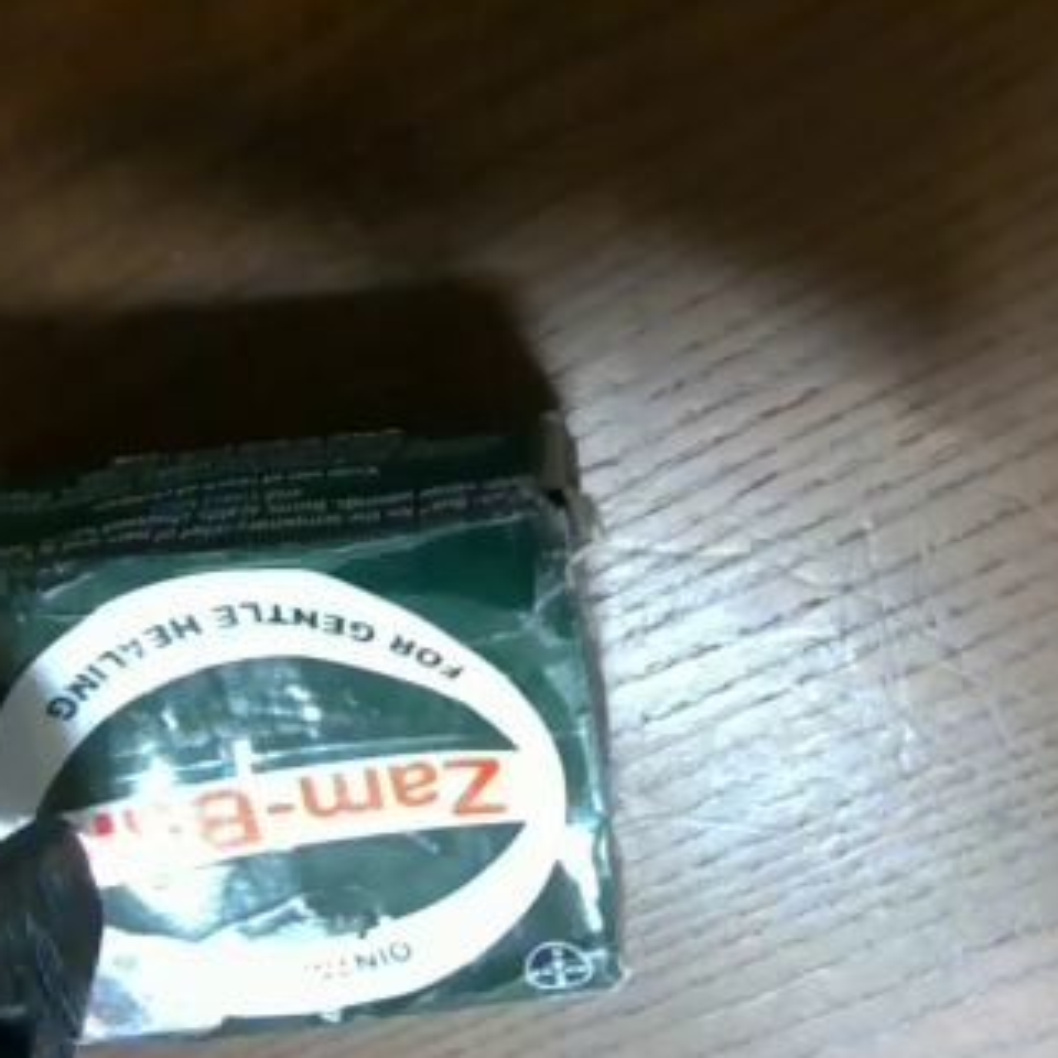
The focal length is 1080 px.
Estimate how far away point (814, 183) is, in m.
0.109
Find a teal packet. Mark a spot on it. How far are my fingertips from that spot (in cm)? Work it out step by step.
Where the fingertips would meet: at (606, 892), depth: about 9.5 cm
Teal packet: at (239, 646), depth: about 9.8 cm
Ahead = object depth - fingertip depth = 9.8 - 9.5 = 0.3 cm
Right of the fingertips: about -3.4 cm
Down from the fingertips: about -2.1 cm
Total distance = sqrt(ahead^2 + right^2 + down^2) = sqrt(0.3^2 + (-3.4)^2 + (-2.1)^2) = 4.0 cm
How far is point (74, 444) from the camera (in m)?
0.113
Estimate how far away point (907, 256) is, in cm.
11.4
